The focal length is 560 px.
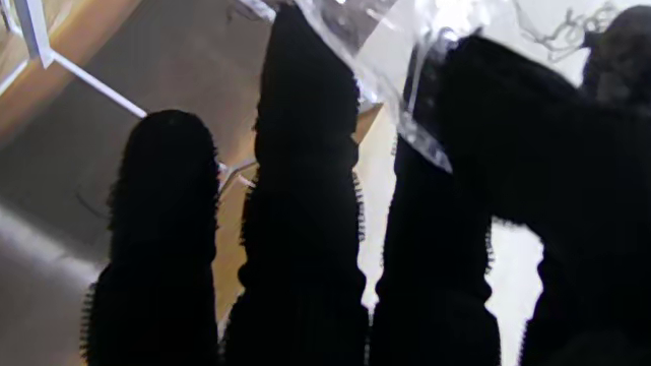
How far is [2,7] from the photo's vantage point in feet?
1.139

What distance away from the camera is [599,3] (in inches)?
23.03

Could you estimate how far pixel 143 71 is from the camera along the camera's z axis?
497 mm

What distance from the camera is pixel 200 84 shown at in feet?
1.650

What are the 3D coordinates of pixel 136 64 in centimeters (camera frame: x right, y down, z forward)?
(-16.2, -10.4, 49.6)

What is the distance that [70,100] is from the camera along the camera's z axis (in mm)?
488

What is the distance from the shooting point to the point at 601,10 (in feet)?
1.924

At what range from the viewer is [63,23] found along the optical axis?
1.546ft

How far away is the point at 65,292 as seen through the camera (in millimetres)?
485

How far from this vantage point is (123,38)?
0.495m
